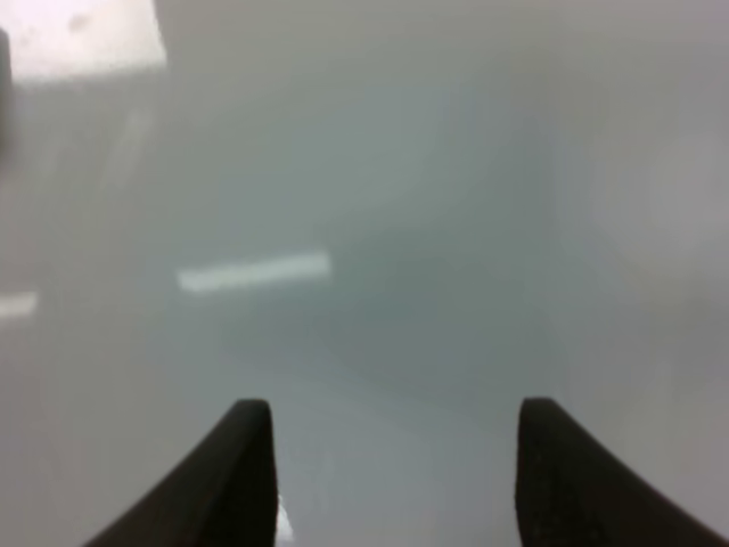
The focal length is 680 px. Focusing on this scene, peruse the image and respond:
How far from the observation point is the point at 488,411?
88.6cm

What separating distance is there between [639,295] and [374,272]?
1.105ft

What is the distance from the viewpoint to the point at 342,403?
87.7cm

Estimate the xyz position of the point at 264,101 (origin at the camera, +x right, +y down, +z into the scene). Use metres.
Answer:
(-0.117, -0.211, 0.826)

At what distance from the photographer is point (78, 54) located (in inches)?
31.94

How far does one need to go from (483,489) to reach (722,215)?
45.8cm

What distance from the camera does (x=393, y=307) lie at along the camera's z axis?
2.828 ft

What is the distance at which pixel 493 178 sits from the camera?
84.6 centimetres

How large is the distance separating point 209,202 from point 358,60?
0.247 m

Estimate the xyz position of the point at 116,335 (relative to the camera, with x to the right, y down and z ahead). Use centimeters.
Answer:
(-30.4, 7.1, 85.5)

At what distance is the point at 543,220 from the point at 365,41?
0.308 meters

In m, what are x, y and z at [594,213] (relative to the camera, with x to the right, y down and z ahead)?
(0.288, -0.080, 0.856)

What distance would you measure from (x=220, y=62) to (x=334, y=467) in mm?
522

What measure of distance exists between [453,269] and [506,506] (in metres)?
0.320

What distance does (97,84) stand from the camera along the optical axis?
81.7 cm

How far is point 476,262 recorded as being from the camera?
859mm

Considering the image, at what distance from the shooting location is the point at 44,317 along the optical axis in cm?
85.0

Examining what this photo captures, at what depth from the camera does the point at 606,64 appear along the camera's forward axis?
32.82 inches
